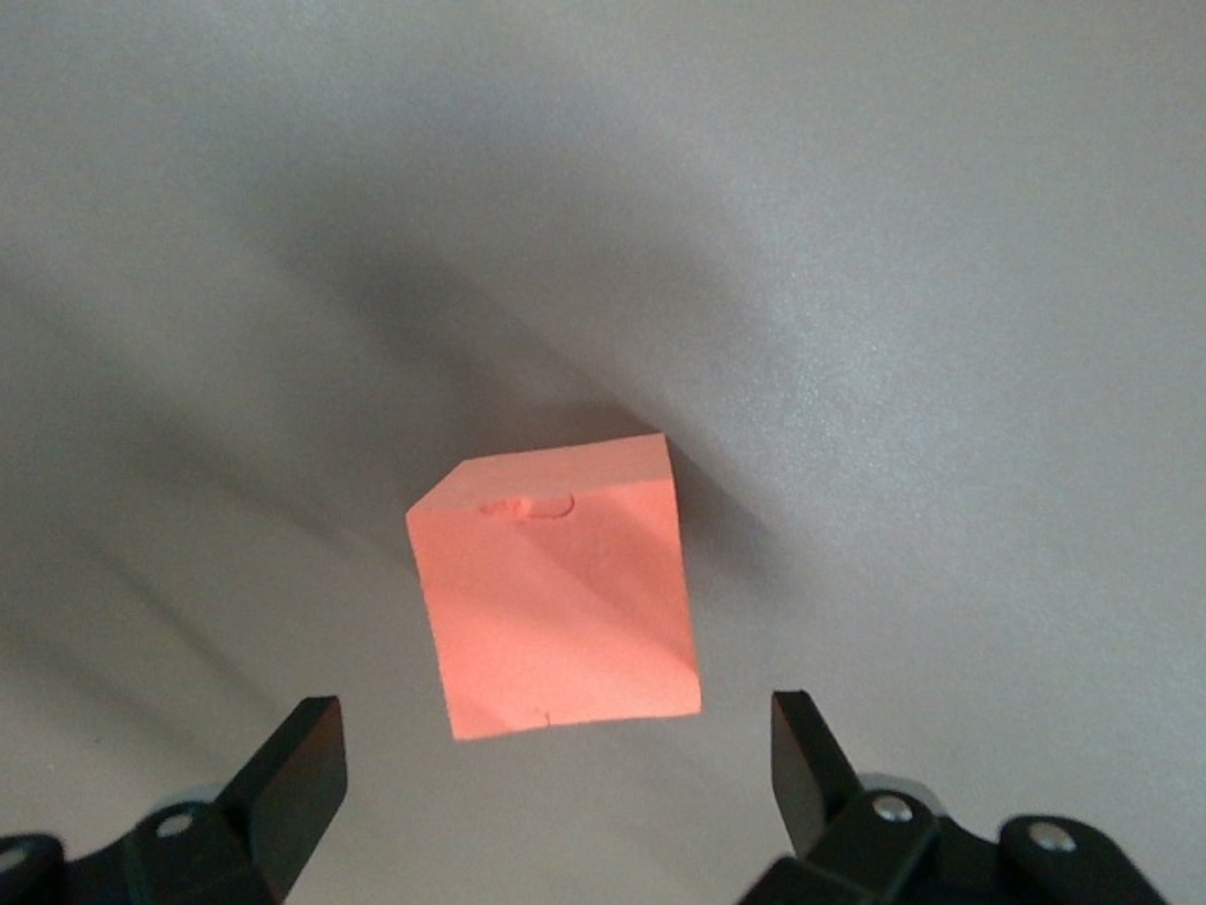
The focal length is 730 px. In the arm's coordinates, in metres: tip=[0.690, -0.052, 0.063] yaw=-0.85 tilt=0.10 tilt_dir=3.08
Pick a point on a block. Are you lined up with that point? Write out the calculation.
Block: pixel (558, 592)
Going straight down, the gripper lands at: (564, 701)
Gap right in the picture ≈ -0.001 m
Gap up in the picture ≈ 0.028 m
Picture right, in the arm's axes = (cos(yaw), sin(yaw)) = (cos(-0.85), sin(-0.85)) = (0.660, -0.751)
Picture up, in the arm's axes = (-sin(yaw), cos(yaw)) = (0.751, 0.660)
Move = gap right × picture right + gap up × picture up = -0.001 × (0.660, -0.751) + 0.028 × (0.751, 0.660) = (0.020, 0.019) m
New position = tip + move = (0.690, -0.052) + (0.020, 0.019) = (0.710, -0.033) m
Length of the move = √(0.020² + 0.019²) = 0.028 m
Lined up (within 0.02 m)? 0.028 ≥ 0.02, so no
